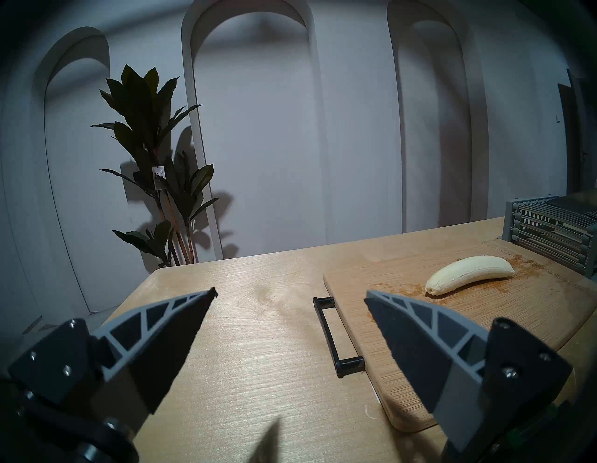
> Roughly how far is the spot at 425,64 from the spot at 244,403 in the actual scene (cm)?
218.7 centimetres.
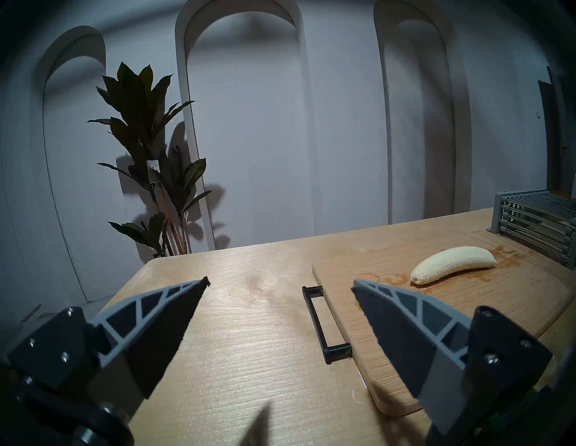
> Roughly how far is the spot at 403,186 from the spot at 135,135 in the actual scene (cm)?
189.0 centimetres.
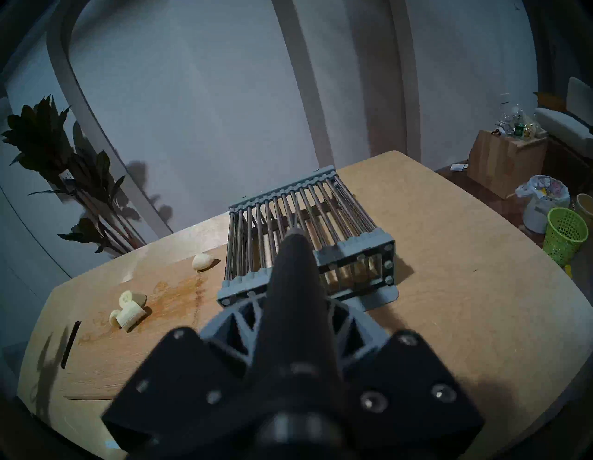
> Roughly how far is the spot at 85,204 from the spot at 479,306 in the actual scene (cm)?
187.1 centimetres.
